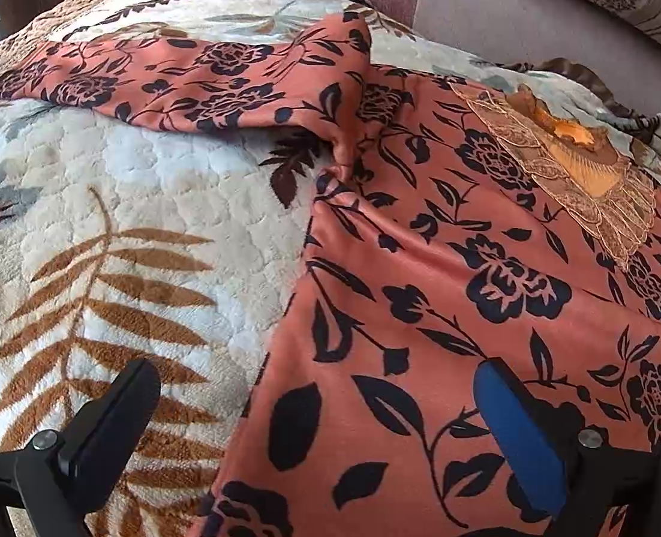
Input: What is the range offset of the surface at (x=215, y=23) behind the surface at (x=387, y=470)? I need it in m. Answer in JSON.
Output: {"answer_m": 0.23}
Input: the depth at the surface at (x=438, y=185)? I need it in m. Answer in JSON.
Output: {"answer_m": 0.23}
Input: Figure out whether the surface at (x=177, y=0) or the surface at (x=438, y=124) is nearer the camera. Answer in JSON.
Output: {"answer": "surface at (x=438, y=124)"}
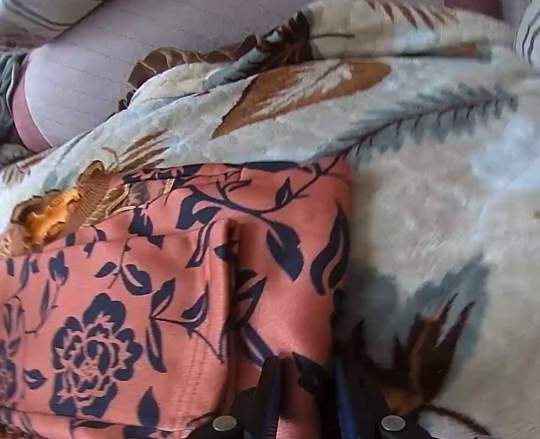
Input: the depth at the surface at (x=159, y=350)? I need it in m. Answer in JSON.
Output: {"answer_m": 0.13}
Input: Figure out whether the surface at (x=179, y=226) or the surface at (x=346, y=398) is nearer the camera. Answer in JSON.
Output: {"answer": "surface at (x=346, y=398)"}
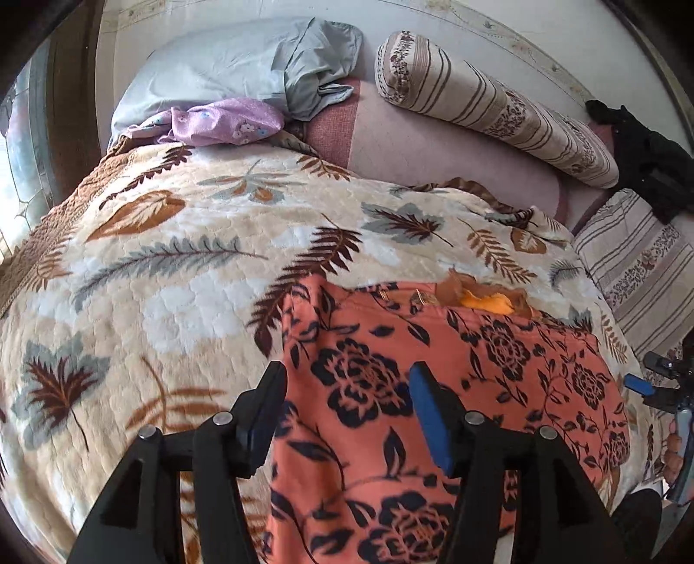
Input: the depth at the surface at (x=503, y=421)? I need it in m. Answer in JSON.
Output: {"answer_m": 0.19}
Input: Figure out whether the surface at (x=274, y=381) or the surface at (x=306, y=448) is nearer the camera. Answer in JSON.
Output: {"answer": "surface at (x=274, y=381)"}
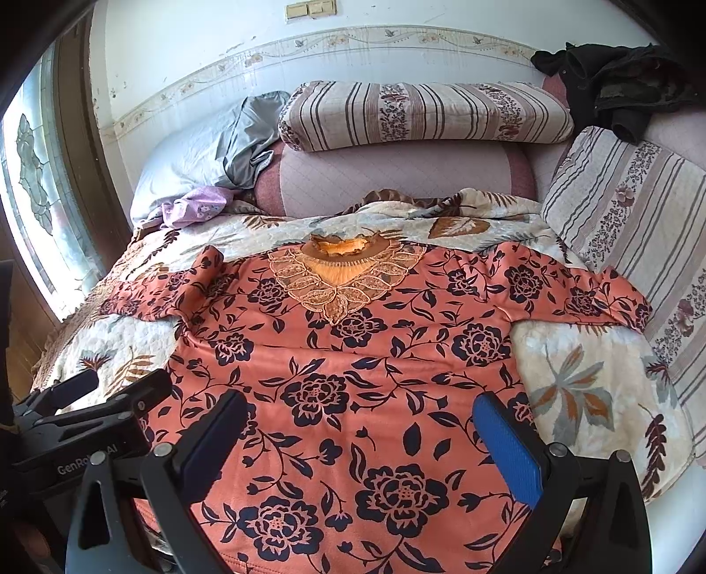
Input: the depth at the surface at (x=342, y=543)? I need it in m. Answer in JSON.
Output: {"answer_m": 0.17}
Input: Figure out whether the surface at (x=460, y=199) or the surface at (x=293, y=81) is nearer the camera. Answer in JSON.
Output: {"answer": "surface at (x=460, y=199)"}
